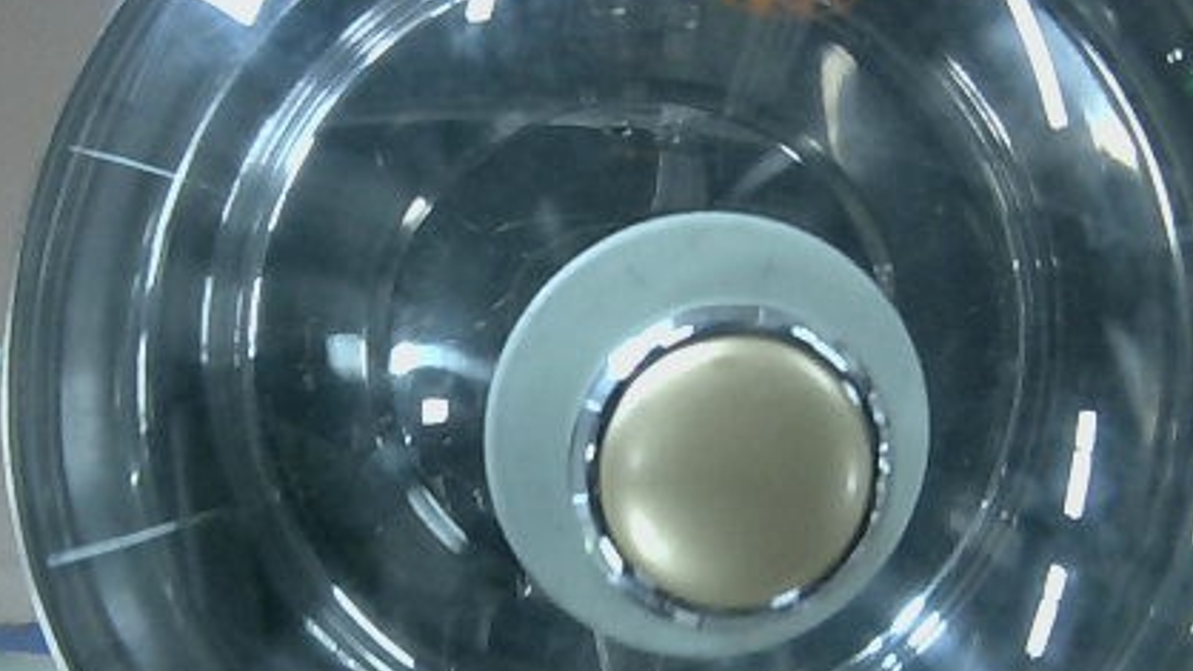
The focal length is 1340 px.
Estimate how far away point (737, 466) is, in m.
0.181
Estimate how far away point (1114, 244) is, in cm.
25.6
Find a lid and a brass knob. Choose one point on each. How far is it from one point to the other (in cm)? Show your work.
Lid: at (680, 309), depth ≈ 19.1 cm
Brass knob: at (737, 458), depth ≈ 18.1 cm
Offset across the image ≈ 2.2 cm
Depth offset = 19.1 - 18.1 = 1.0 cm
Straight-line distance = √(offset across the image² + depth offset²) = √(2.2² + 1.0²) = 2.4 cm
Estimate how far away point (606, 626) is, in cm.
20.8
